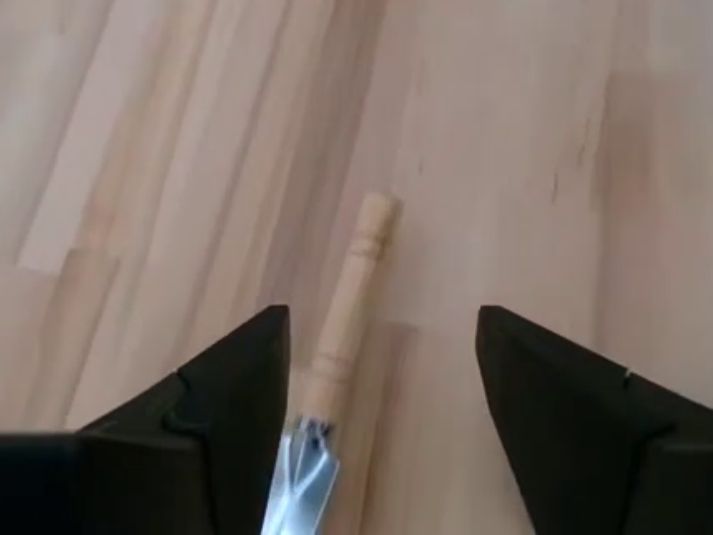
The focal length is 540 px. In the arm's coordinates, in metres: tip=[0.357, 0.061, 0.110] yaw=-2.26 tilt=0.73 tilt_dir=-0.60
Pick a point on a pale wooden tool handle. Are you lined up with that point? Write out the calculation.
Pale wooden tool handle: at (331, 368)
Where the gripper would land if it went straight down: (389, 393)
Gap right in the picture ~ -0.022 m
Gap up in the picture ~ 0.009 m
Picture right, in the arm's axes = (cos(yaw), sin(yaw)) = (cos(-2.26), sin(-2.26)) = (-0.636, -0.772)
Picture up, in the arm's axes = (-sin(yaw), cos(yaw)) = (0.772, -0.636)
Move = gap right * picture right + gap up * picture up = -0.022 * (-0.636, -0.772) + 0.009 * (0.772, -0.636) = (0.021, 0.011) m
Goal = tip + move = (0.357, 0.061) + (0.021, 0.011) = (0.378, 0.072) m
Distance to move = sqrt(0.021**2 + 0.011**2) = 0.024 m
Lined up (within 0.02 m)? 0.024 >= 0.02, so no
